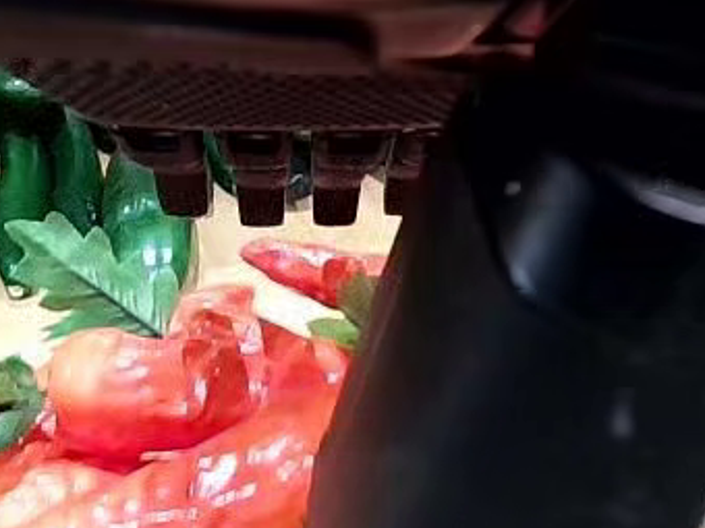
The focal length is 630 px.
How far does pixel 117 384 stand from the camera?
0.519 feet

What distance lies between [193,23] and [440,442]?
0.151ft

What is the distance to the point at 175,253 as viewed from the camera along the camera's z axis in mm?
281

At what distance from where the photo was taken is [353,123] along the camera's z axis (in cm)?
7.9

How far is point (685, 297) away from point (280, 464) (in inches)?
4.21

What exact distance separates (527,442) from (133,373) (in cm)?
12.7

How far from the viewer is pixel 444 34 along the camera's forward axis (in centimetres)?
5.8

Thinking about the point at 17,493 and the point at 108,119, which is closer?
the point at 108,119

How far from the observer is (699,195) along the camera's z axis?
0.173 feet

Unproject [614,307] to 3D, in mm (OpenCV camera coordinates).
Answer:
(21, 4, 53)

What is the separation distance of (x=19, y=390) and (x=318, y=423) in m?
0.089

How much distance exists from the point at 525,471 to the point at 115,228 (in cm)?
26.9

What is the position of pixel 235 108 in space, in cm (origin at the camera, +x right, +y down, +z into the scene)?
(-1.5, -1.9, 7.9)

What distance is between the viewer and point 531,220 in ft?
0.177

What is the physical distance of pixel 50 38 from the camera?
59mm

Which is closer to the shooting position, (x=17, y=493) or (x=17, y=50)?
(x=17, y=50)

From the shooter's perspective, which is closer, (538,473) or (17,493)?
(538,473)

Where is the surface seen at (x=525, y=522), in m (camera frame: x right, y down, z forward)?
(0.017, 0.026, 0.063)

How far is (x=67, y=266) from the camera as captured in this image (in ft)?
0.765

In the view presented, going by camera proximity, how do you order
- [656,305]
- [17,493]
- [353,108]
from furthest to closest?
[17,493], [353,108], [656,305]

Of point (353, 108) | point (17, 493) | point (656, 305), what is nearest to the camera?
point (656, 305)

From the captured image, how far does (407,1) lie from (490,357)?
0.032 metres

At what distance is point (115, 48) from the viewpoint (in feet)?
0.205
